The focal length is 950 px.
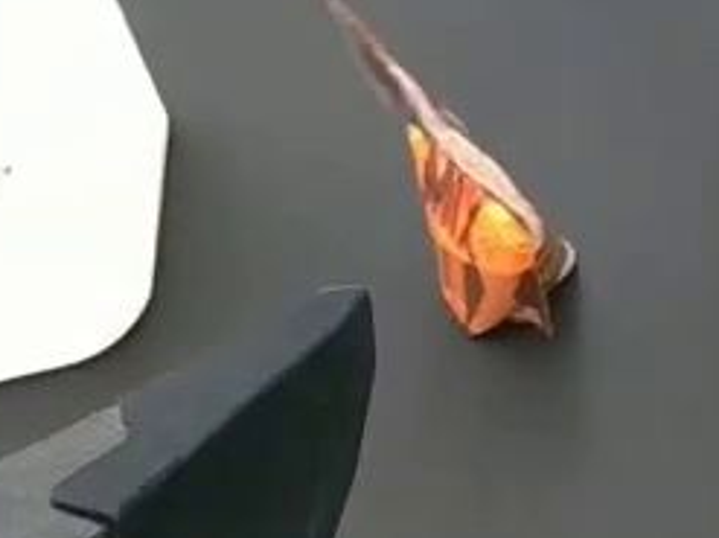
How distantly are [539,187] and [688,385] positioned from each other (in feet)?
0.295

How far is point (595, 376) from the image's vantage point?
272 mm

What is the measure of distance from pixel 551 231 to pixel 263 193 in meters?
0.108

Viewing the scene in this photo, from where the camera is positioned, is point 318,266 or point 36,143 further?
point 36,143

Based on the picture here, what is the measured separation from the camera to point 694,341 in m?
0.268

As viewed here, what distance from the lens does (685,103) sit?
12.63 inches

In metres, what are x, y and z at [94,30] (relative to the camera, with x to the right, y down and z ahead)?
(-0.085, -0.080, 0.332)

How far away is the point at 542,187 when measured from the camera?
31.8 cm

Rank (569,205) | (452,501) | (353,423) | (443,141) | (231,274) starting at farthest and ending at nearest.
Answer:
(231,274)
(569,205)
(452,501)
(443,141)
(353,423)

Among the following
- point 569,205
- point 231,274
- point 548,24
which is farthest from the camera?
point 548,24

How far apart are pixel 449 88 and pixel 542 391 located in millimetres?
137

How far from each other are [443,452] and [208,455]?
206mm

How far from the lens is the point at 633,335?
0.276 meters

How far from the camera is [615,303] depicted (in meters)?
0.284

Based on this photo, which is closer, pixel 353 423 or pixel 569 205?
pixel 353 423

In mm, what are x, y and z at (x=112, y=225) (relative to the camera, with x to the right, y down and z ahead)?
(-82, -16, 347)

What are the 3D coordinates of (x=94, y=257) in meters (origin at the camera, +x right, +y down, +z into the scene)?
(-0.085, -0.005, 0.342)

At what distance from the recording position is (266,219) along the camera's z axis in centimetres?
34.6

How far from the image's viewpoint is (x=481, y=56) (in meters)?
0.364

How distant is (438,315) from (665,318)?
71 millimetres

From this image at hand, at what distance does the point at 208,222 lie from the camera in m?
0.353

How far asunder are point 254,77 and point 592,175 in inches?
5.95

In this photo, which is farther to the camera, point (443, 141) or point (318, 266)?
point (318, 266)
